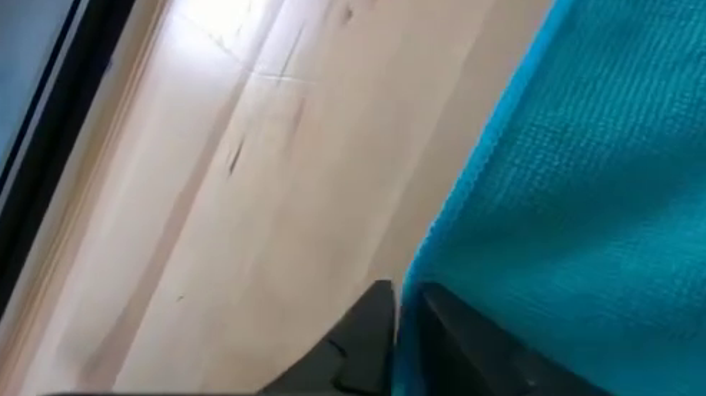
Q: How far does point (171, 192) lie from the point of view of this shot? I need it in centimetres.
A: That's 20.8 centimetres.
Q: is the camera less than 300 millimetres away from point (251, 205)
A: Yes.
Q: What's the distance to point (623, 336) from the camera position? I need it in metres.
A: 0.099 metres from the camera.
